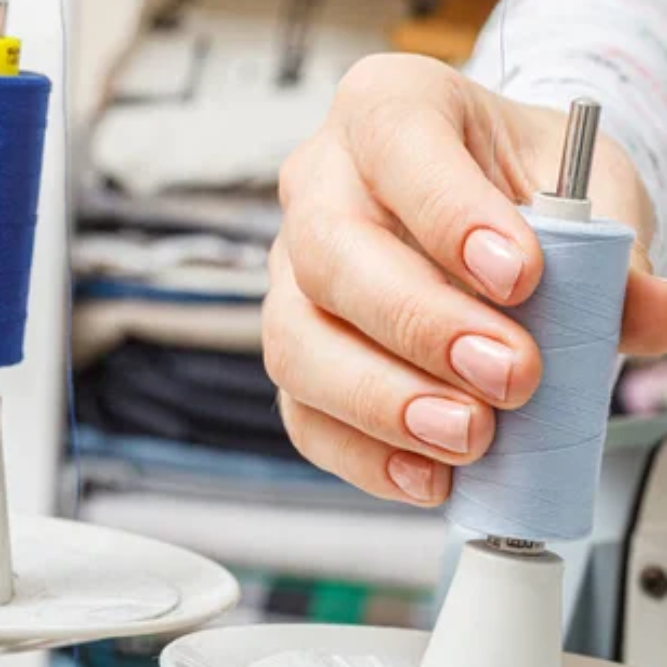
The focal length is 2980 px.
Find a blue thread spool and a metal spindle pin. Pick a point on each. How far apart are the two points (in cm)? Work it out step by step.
Blue thread spool: pixel (574, 371), depth ≈ 76.7 cm
Metal spindle pin: pixel (579, 150), depth ≈ 76.2 cm
Difference in the image plane ≈ 5.7 cm
Depth difference = 76.7 − 76.2 = 0.5 cm
Distance = √(difference in the image plane² + depth difference²) = √(5.7² + 0.5²) = 5.7 cm
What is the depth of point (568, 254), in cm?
75.7
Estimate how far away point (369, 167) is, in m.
0.823
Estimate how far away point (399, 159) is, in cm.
80.6
